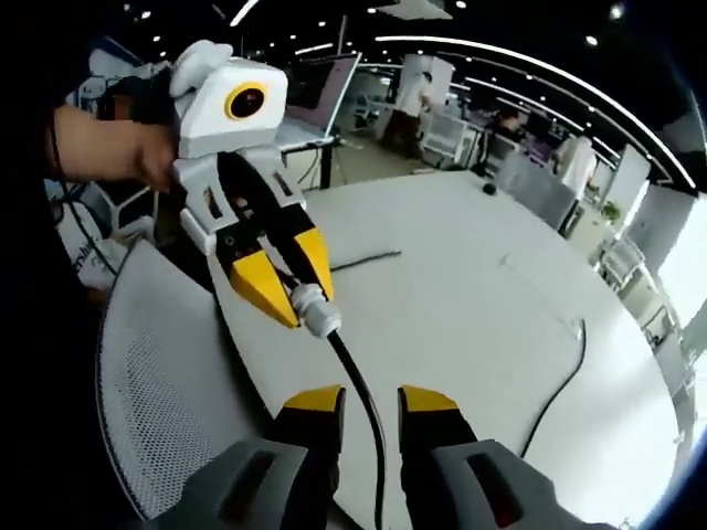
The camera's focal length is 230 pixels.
Operator: For my lab report, what is the width of the gland (cm)? Roughly is fine.
Robot: about 2cm
Operator: In this picture, how far from the camera is the gland (cm)? Roughly is fine.
Robot: about 13cm
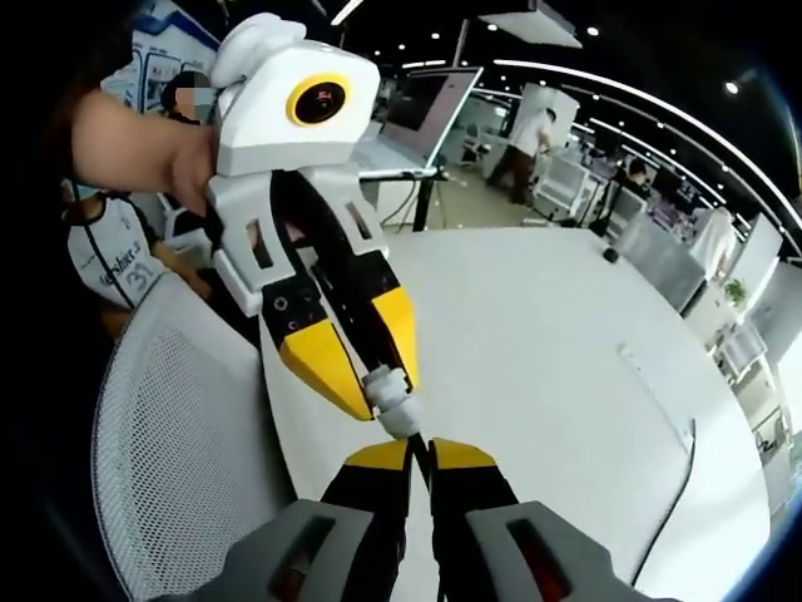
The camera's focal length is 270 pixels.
Operator: In this picture, how far from the camera is the gland (cm)? Roughly is fine.
Robot: about 11cm
